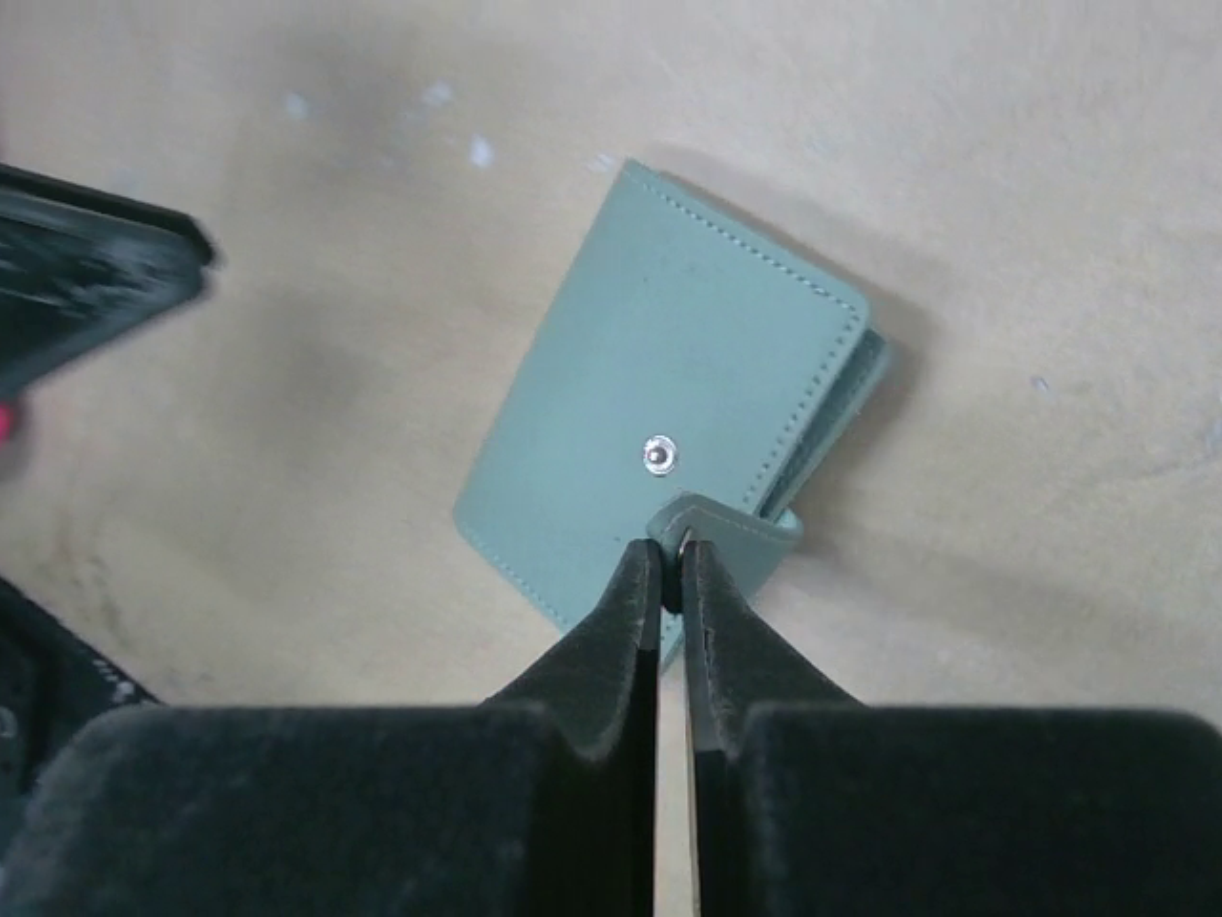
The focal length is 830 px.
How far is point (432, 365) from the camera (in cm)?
23.7
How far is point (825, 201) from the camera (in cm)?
18.5
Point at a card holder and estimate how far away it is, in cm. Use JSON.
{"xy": [709, 358], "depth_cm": 18.3}
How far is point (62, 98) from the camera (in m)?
0.29
